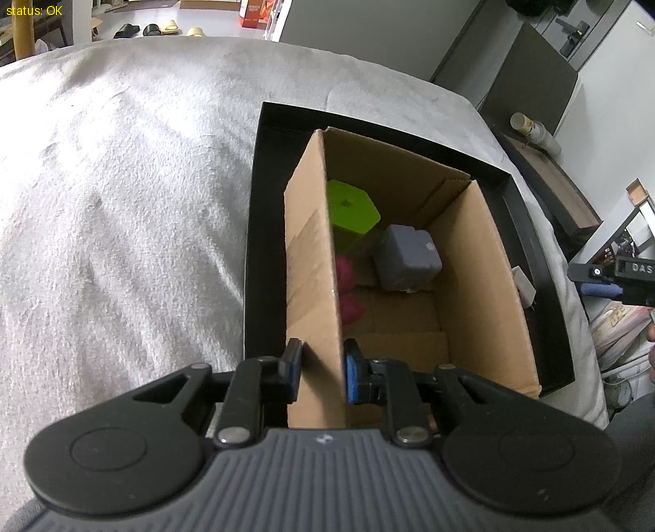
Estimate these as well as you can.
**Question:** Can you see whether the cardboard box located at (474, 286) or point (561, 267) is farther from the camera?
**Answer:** point (561, 267)

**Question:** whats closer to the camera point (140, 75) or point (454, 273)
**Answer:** point (454, 273)

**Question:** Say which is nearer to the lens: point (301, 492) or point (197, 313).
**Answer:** point (301, 492)

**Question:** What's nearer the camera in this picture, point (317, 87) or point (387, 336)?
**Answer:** point (387, 336)

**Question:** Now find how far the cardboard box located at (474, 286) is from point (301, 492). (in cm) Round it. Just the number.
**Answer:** 23

